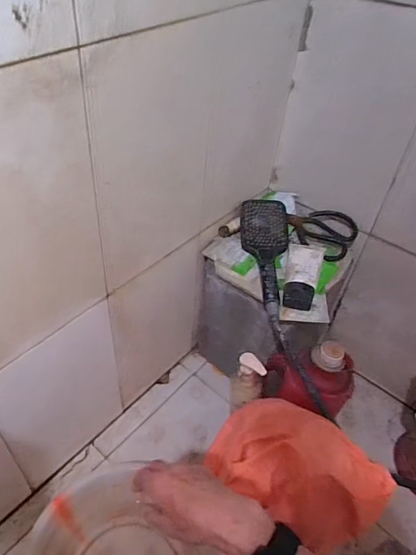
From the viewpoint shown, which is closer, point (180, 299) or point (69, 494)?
point (69, 494)

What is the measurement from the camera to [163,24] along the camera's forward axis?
51.1 cm

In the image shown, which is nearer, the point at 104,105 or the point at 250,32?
the point at 104,105

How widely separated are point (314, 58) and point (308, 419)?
628mm

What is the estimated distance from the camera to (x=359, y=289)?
39.62 inches

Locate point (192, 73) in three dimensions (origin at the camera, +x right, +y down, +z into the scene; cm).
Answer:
(-2.3, -28.6, 59.2)

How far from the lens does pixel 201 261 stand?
0.901 meters

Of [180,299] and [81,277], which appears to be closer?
[81,277]

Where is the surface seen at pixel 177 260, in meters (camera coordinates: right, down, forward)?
(-0.063, -0.033, 0.836)

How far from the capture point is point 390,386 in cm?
107.9

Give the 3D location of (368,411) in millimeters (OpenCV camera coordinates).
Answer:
(382, 321, 1067)

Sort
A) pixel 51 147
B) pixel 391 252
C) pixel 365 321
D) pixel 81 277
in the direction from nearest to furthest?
pixel 51 147 → pixel 81 277 → pixel 391 252 → pixel 365 321

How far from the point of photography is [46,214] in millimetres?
523

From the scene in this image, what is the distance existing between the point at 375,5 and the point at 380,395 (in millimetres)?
808

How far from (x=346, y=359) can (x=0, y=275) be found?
1.804ft

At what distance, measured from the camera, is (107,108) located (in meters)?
0.512

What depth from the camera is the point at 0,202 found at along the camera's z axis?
46.1 cm

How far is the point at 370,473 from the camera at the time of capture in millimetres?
592

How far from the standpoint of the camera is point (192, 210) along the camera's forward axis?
791 millimetres

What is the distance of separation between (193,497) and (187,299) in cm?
55.2

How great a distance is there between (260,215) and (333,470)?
1.640 ft

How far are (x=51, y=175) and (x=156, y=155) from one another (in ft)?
0.619

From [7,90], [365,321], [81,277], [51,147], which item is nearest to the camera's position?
[7,90]
